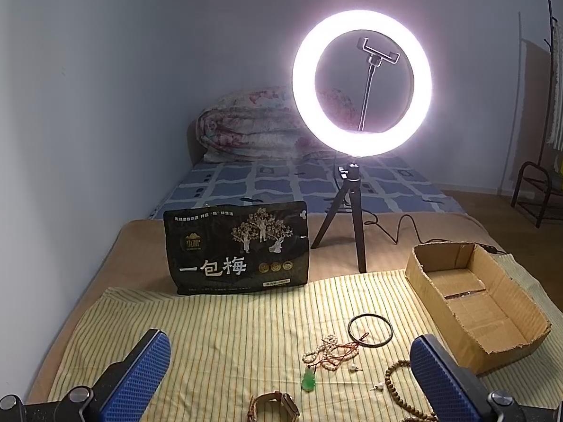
Which way across the photo must the black snack bag at [224, 248] be dragged so that it reaches the tripod at [352, 186]? Answer right or left. right
With the tripod at [352, 186] as the fixed target, is the cardboard box at [487, 319] moved down or up in the image? up
In this wrist-camera image, is the black snack bag at [224, 248] farther from the camera than the brown watch at [276, 395] or closer to it? farther
To get the brown watch at [276, 395] over to the tripod at [352, 186], would it have to move closer to the camera or farther from the camera? farther
